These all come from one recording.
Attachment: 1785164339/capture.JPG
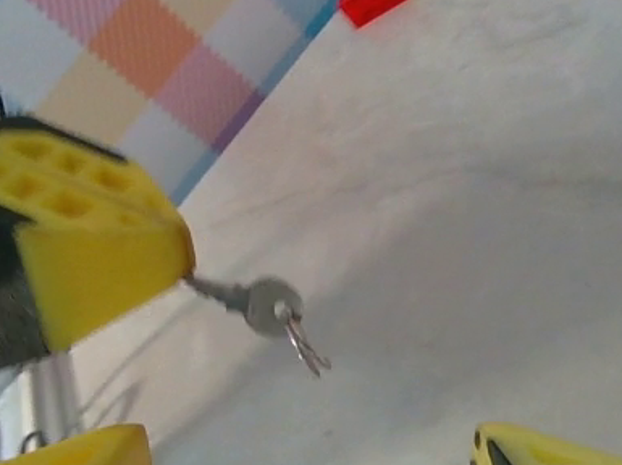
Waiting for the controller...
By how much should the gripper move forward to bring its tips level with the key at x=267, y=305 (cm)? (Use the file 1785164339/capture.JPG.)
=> 6.8 centimeters
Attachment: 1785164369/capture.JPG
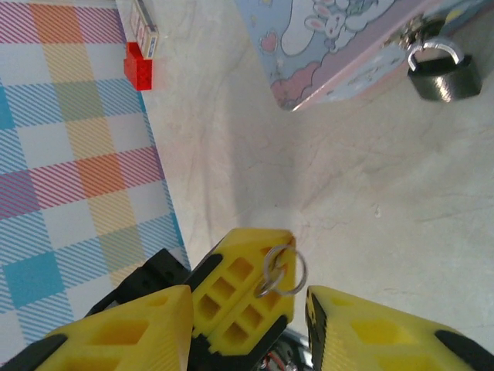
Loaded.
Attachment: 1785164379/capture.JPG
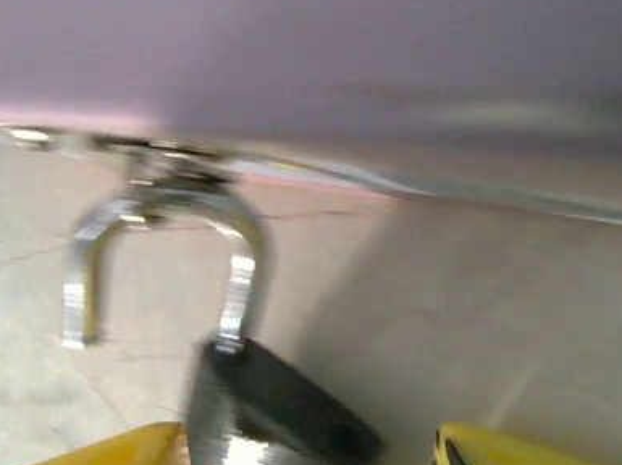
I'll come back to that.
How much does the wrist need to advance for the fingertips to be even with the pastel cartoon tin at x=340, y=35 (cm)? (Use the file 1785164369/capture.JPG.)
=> 11.3 centimeters
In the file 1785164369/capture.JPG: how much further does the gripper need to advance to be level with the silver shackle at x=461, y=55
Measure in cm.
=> 10.4 centimeters
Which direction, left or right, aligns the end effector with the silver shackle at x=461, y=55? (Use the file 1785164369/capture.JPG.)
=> right
